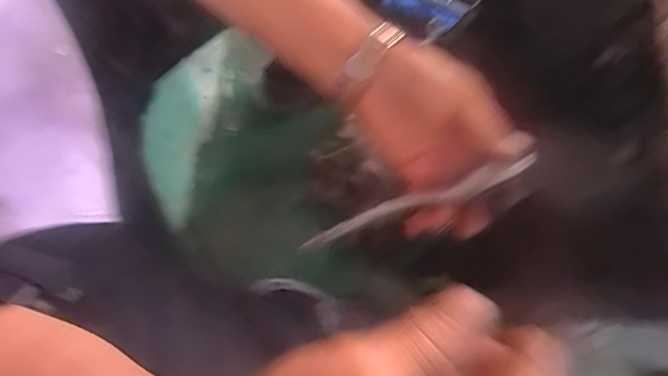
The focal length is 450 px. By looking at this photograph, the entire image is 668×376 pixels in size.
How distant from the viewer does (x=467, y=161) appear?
30.1 centimetres

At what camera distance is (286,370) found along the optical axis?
170 millimetres

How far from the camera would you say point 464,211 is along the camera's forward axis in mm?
303

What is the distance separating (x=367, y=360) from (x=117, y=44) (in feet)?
1.99

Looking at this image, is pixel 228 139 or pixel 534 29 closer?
pixel 534 29

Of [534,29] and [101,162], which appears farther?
[534,29]

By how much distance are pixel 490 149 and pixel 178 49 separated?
51.0 centimetres

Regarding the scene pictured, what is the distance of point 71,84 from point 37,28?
46 millimetres

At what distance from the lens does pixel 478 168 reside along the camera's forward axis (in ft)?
0.98

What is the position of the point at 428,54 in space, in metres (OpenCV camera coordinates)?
(0.062, -0.087, 0.298)

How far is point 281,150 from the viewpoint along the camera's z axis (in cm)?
81.3

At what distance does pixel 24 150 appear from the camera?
0.34 m

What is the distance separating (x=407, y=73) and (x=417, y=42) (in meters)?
0.02

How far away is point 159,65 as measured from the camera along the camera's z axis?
63.9cm

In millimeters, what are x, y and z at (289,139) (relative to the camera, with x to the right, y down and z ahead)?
(-79, -88, 814)

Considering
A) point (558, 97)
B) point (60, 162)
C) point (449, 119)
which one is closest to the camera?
point (449, 119)

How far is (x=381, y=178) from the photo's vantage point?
29.45 inches

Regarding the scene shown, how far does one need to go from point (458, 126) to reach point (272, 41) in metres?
0.15

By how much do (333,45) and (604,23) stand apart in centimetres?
28.0

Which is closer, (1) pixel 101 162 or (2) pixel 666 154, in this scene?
(2) pixel 666 154

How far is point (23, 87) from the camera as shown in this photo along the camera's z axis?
35.4 cm

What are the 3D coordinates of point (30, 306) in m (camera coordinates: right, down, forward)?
(-0.172, 0.068, 0.257)

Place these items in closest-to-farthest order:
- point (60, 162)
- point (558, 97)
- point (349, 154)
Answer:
1. point (60, 162)
2. point (558, 97)
3. point (349, 154)
